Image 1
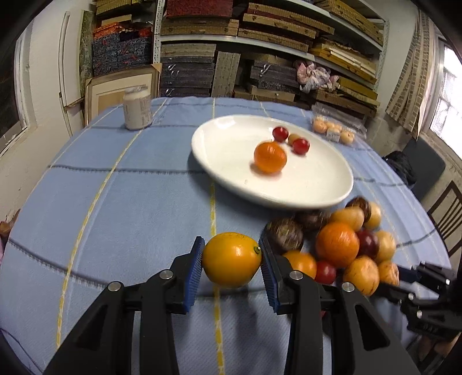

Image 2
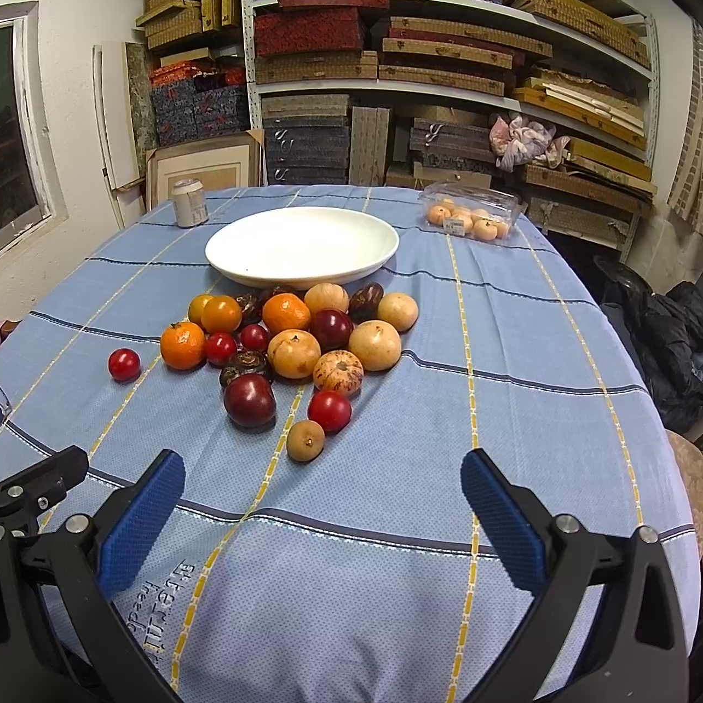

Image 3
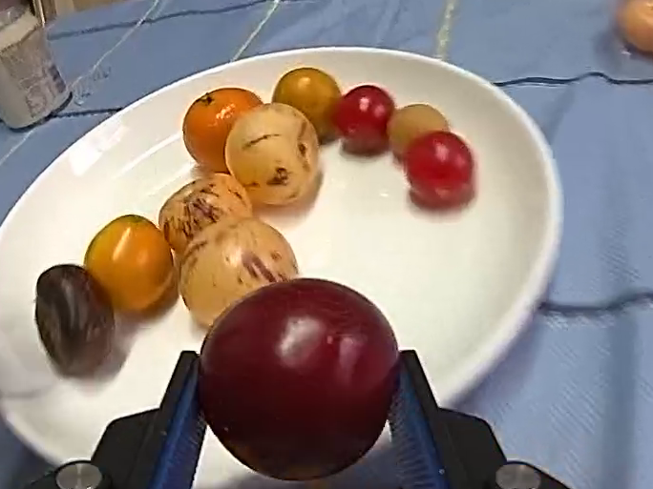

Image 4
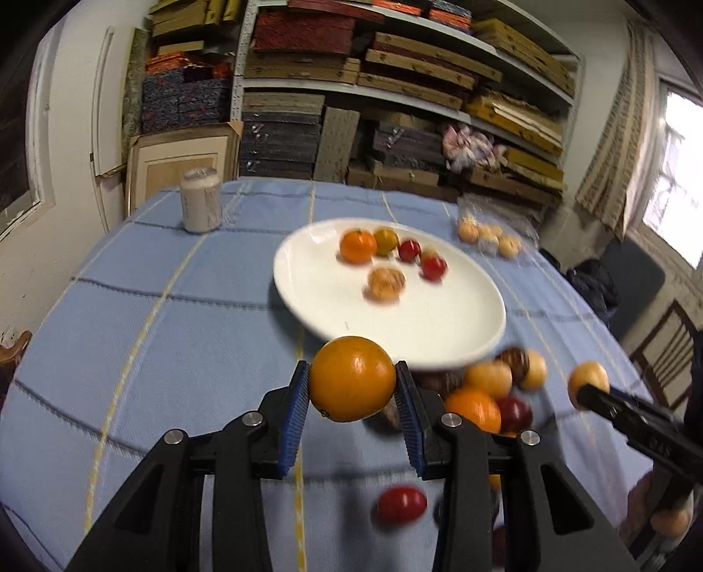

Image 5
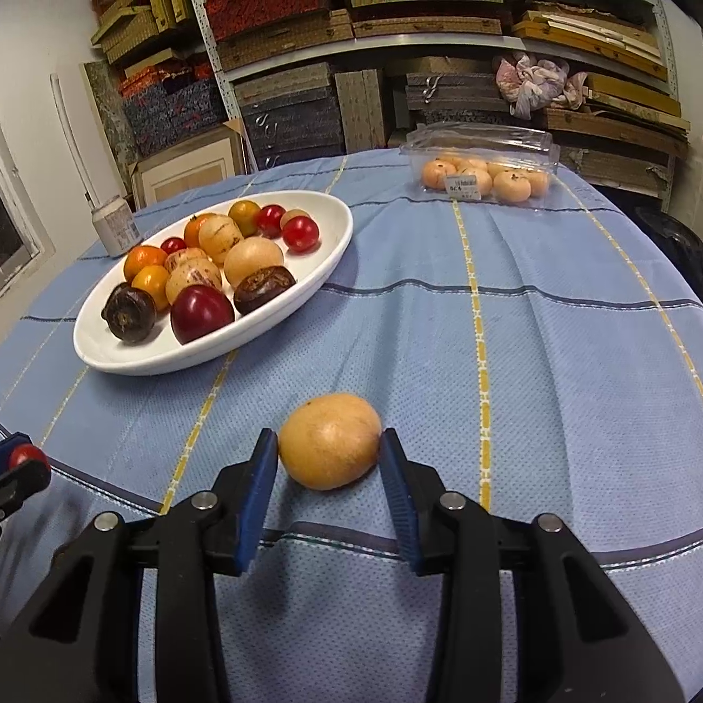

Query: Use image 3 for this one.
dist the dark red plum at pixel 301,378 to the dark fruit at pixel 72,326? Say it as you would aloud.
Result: fourteen centimetres
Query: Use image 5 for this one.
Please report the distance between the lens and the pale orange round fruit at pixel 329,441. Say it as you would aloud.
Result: eleven centimetres
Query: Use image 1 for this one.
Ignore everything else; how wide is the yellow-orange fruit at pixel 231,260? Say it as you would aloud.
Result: four centimetres
